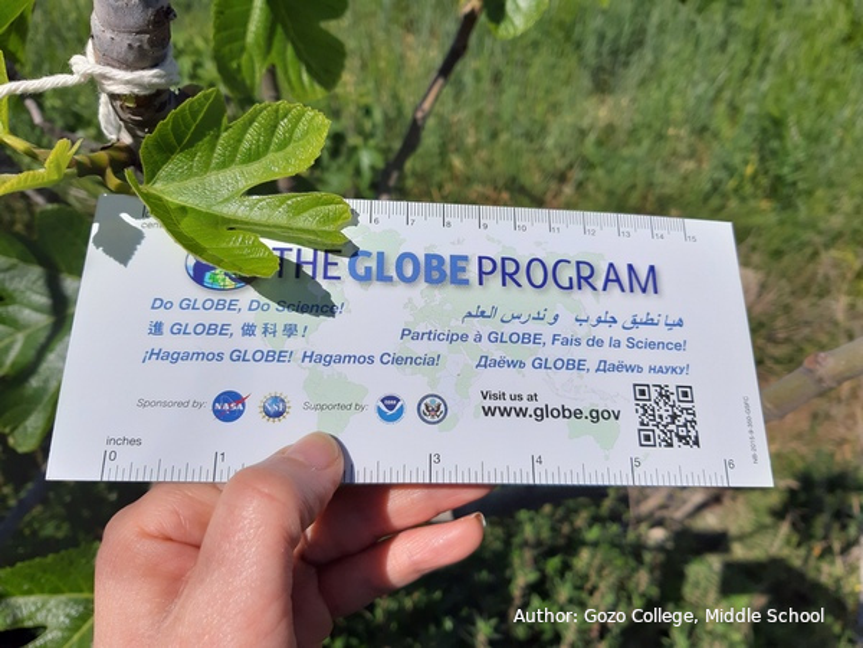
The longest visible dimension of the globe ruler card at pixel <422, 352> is 7.3 in.
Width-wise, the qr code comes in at 0.7 in.
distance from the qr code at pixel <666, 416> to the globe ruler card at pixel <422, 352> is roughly 2.8 in
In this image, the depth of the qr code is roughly 10.2 in.
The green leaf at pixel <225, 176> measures 2.0 in across.
